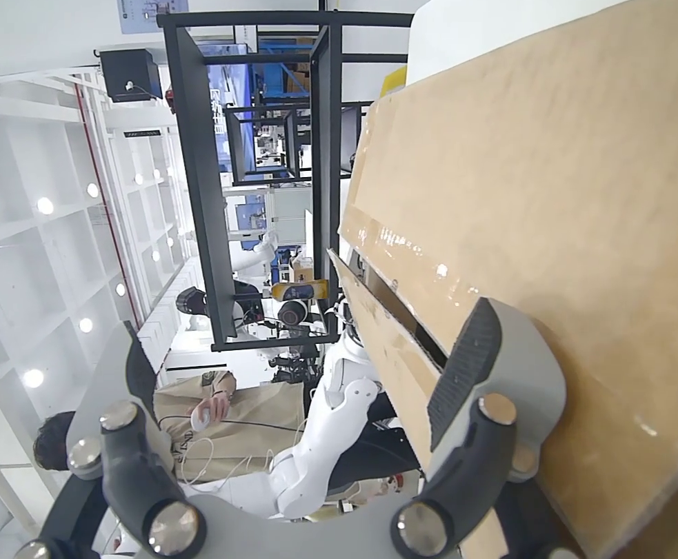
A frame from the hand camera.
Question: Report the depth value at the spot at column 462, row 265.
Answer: Approximately 14.8 centimeters

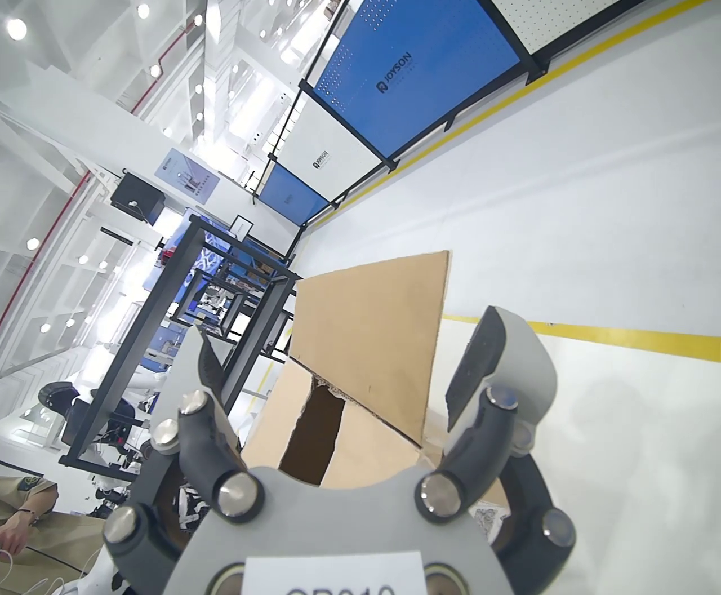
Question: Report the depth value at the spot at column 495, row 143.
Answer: Approximately 155.3 centimeters

